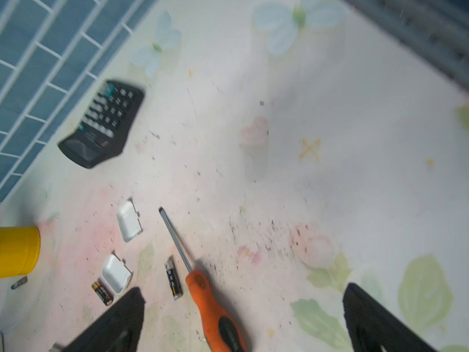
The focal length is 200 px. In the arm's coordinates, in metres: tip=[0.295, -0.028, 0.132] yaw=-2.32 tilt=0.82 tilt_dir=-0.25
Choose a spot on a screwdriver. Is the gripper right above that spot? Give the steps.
Screwdriver: at (222, 333)
Where the gripper would land: (295, 261)
Gap right in the image ≈ -0.068 m
Gap up in the image ≈ -0.062 m
Image right, in the arm's axes = (cos(yaw), sin(yaw)) = (cos(-2.32), sin(-2.32)) = (-0.681, -0.732)
Image up, in the arm's axes = (-sin(yaw), cos(yaw)) = (0.732, -0.681)
Move = gap right × image right + gap up × image up = -0.068 × (-0.681, -0.732) + (-0.062) × (0.732, -0.681) = (0.001, 0.092) m
New position = tip + move = (0.295, -0.028) + (0.001, 0.092) = (0.296, 0.064) m
Distance to move = √(0.001² + 0.092²) = 0.092 m
Lined up (within 0.02 m)? 0.092 ≥ 0.02, so no
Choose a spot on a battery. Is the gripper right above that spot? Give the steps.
Battery: at (172, 274)
Where the gripper would land: (295, 261)
Gap right in the image ≈ -0.151 m
Gap up in the image ≈ -0.021 m
Image right, in the arm's axes = (cos(yaw), sin(yaw)) = (cos(-2.32), sin(-2.32)) = (-0.681, -0.732)
Image up, in the arm's axes = (-sin(yaw), cos(yaw)) = (0.732, -0.681)
Move = gap right × image right + gap up × image up = -0.151 × (-0.681, -0.732) + (-0.021) × (0.732, -0.681) = (0.087, 0.125) m
New position = tip + move = (0.295, -0.028) + (0.087, 0.125) = (0.382, 0.097) m
Distance to move = √(0.087² + 0.125²) = 0.152 m
Lined up (within 0.02 m)? 0.152 ≥ 0.02, so no
